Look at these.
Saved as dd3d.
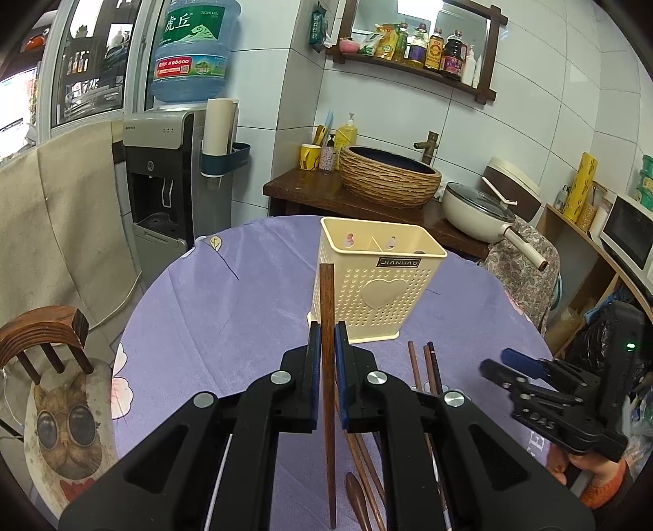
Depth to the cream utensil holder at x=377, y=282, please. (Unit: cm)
27.1 cm
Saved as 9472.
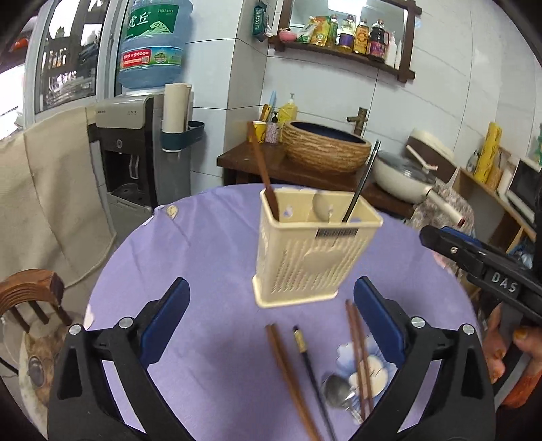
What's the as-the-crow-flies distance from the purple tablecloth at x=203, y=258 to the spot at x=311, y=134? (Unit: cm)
56.0 cm
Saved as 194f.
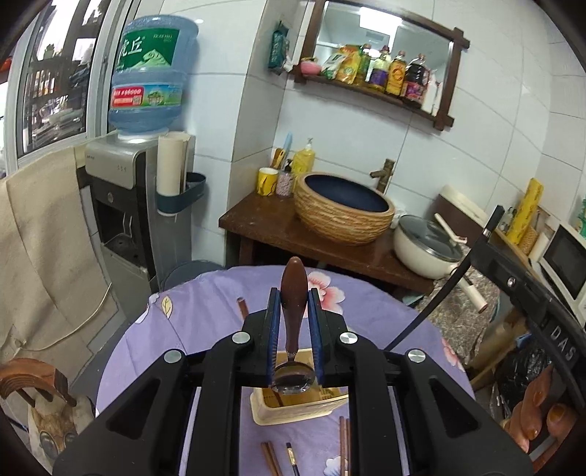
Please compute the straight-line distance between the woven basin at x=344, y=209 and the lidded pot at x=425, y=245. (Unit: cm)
29.3 cm
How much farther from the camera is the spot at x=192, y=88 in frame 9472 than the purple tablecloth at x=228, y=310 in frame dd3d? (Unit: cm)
35.3 cm
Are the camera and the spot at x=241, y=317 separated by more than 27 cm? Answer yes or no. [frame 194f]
Yes
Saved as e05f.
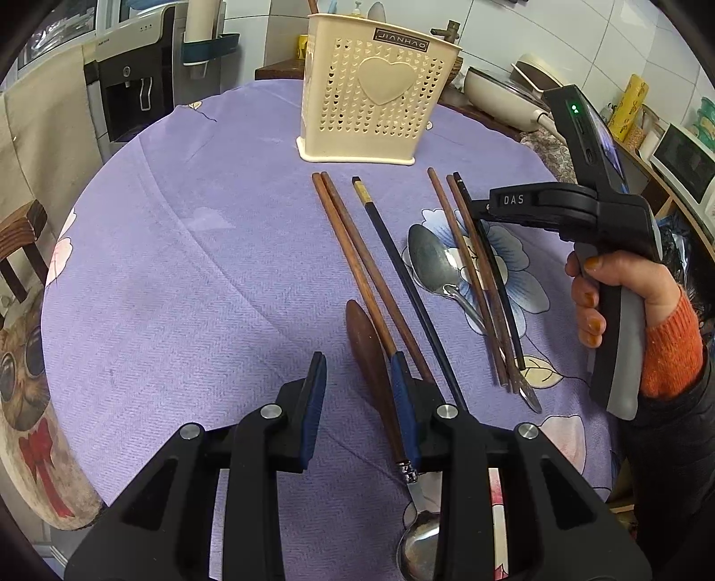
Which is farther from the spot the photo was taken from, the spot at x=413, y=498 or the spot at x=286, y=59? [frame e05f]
The spot at x=286, y=59
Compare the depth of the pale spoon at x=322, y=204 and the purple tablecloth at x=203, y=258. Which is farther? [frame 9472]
The purple tablecloth
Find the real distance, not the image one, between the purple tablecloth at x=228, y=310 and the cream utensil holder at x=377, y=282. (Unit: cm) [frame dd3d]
21.6 cm
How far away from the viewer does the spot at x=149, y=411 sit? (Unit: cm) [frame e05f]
10.4 cm
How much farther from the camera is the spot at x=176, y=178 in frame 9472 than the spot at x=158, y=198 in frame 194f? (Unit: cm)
24.3 cm
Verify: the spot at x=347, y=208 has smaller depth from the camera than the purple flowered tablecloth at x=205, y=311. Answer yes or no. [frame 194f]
No
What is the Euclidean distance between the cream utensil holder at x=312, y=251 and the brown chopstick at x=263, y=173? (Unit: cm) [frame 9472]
10.3 cm
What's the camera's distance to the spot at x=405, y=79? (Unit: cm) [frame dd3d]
86.3 cm
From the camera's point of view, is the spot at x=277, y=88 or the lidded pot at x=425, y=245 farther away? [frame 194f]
The spot at x=277, y=88
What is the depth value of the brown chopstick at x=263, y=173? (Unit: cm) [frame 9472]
23.1 cm
